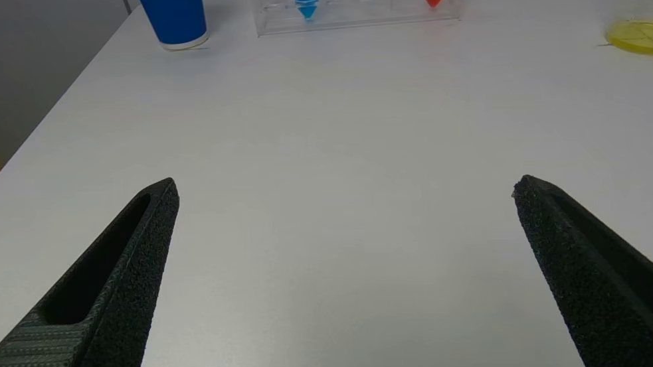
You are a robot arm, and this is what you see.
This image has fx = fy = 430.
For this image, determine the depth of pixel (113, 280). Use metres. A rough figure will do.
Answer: About 0.08 m.
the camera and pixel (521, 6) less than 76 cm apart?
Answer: Yep.
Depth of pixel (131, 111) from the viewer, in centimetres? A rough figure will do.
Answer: 41 cm.
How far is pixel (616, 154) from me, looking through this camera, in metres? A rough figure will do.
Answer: It's roughly 0.32 m from the lens.
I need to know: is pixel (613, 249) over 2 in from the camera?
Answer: Yep.
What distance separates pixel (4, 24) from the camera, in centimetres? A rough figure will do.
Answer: Maybe 75 cm.
